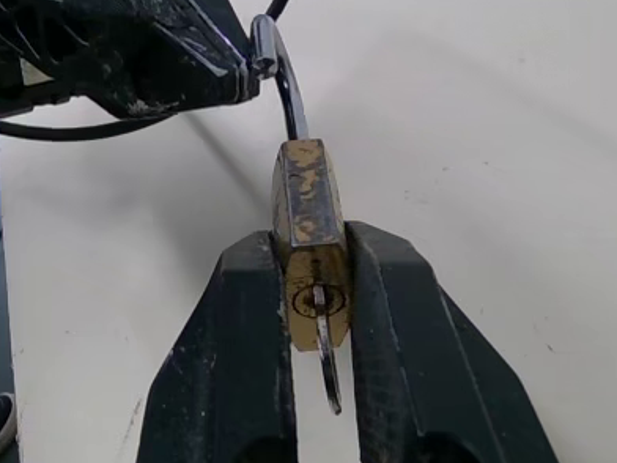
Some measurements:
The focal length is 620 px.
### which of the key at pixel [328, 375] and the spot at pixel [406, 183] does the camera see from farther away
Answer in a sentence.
The spot at pixel [406, 183] sits farther back.

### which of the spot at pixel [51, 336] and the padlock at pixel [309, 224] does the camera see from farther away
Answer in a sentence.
The spot at pixel [51, 336] sits farther back.

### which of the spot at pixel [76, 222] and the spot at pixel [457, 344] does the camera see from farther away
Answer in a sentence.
The spot at pixel [76, 222] sits farther back.

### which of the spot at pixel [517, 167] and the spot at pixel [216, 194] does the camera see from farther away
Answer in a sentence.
The spot at pixel [216, 194] sits farther back.

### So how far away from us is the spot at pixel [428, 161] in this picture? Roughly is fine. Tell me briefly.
Roughly 23 centimetres.

